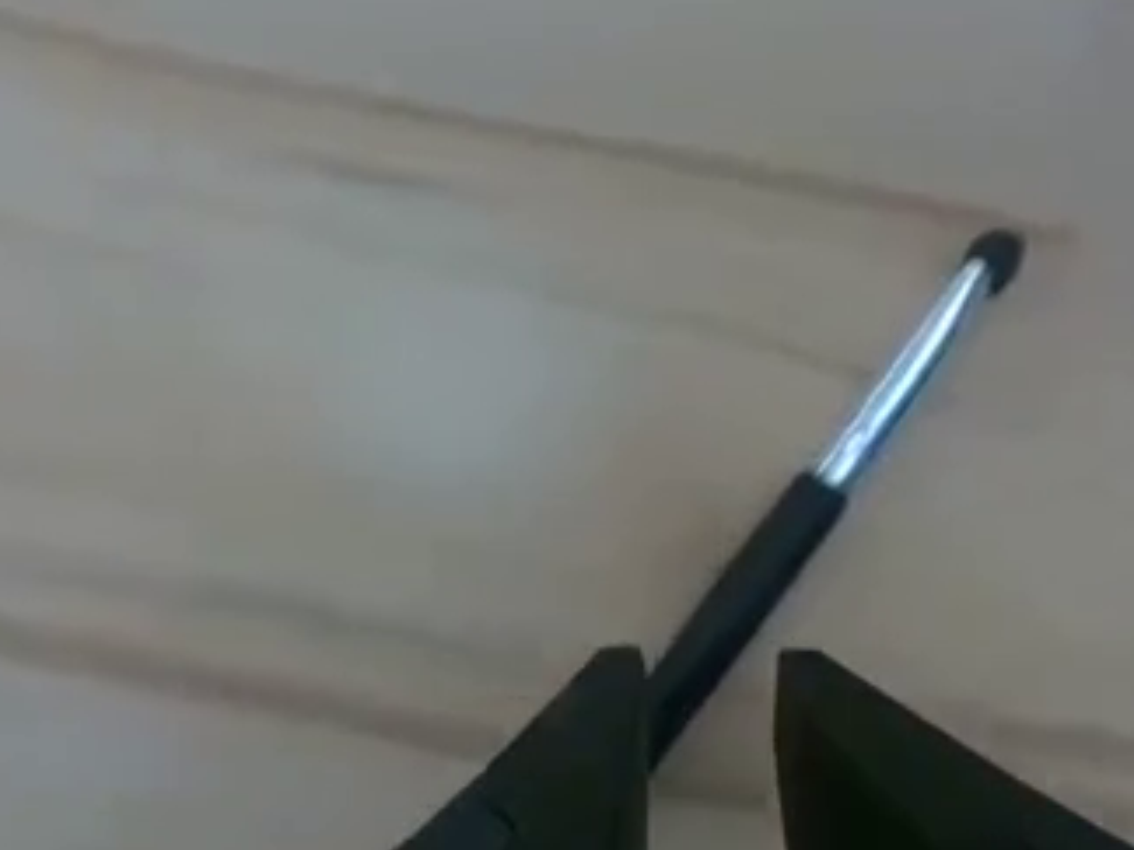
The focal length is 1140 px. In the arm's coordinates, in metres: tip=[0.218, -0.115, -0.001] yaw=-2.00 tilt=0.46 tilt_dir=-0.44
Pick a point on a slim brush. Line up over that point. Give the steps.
Slim brush: at (796, 533)
Spot straight below the gripper: (697, 673)
Gap right in the image ≈ 0.010 m
Gap up in the image ≈ 0.016 m
Image right, in the arm's axes = (cos(yaw), sin(yaw)) = (cos(-2.00), sin(-2.00)) = (-0.416, -0.909)
Image up, in the arm's axes = (-sin(yaw), cos(yaw)) = (0.909, -0.416)
Move = gap right · image right + gap up · image up = 0.010 · (-0.416, -0.909) + 0.016 · (0.909, -0.416) = (0.010, -0.016) m
Goal = tip + move = (0.218, -0.115) + (0.010, -0.016) = (0.228, -0.131) m
Distance to move = √(0.010² + (-0.016)²) = 0.019 m
Lined up already (within 0.02 m)? 0.019 < 0.02, so yes
